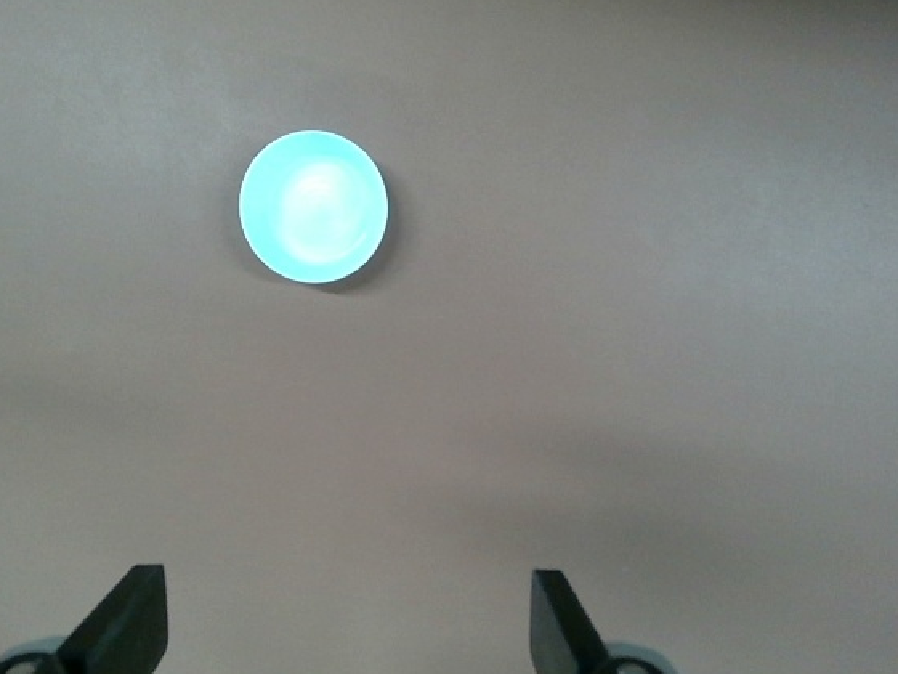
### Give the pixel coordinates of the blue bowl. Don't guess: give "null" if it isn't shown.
313,206

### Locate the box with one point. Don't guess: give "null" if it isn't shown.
null

